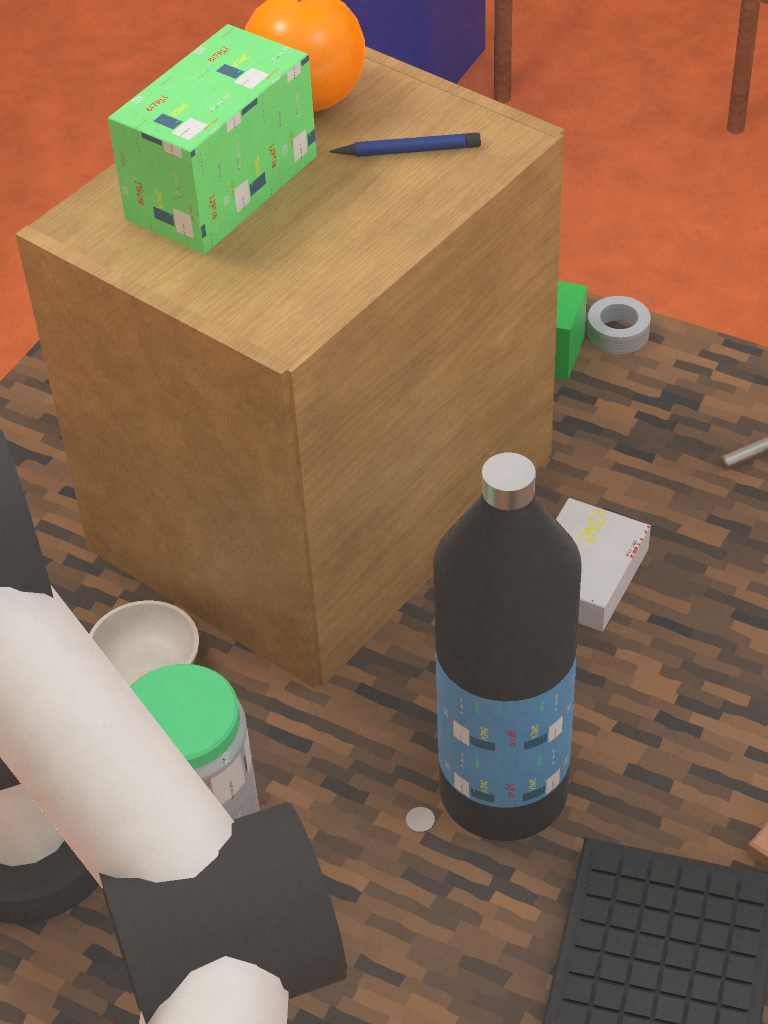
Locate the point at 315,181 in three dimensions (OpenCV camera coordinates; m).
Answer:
(-0.045, -0.219, 1.255)

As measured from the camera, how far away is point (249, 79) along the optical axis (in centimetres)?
119.6

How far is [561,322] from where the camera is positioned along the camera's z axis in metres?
1.528

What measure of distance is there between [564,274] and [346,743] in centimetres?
157.9

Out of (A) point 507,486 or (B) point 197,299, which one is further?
(B) point 197,299

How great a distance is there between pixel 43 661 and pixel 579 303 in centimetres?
78.2

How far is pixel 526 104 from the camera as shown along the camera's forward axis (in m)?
3.077

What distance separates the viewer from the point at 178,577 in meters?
1.386

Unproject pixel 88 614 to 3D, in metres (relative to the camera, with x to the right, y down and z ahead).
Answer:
(-0.220, 0.076, 1.412)

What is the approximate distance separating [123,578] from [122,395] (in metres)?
0.210

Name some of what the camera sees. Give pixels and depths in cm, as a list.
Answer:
- box (214, 137): 116.3 cm
- bowl (146, 638): 138.8 cm

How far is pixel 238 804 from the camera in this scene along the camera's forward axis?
4.003 ft

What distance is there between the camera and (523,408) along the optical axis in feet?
4.671

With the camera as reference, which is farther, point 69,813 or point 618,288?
point 618,288

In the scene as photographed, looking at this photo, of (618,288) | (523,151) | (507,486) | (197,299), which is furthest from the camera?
(618,288)

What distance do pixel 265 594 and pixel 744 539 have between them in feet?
1.241

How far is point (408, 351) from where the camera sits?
123.8cm

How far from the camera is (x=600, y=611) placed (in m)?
1.366
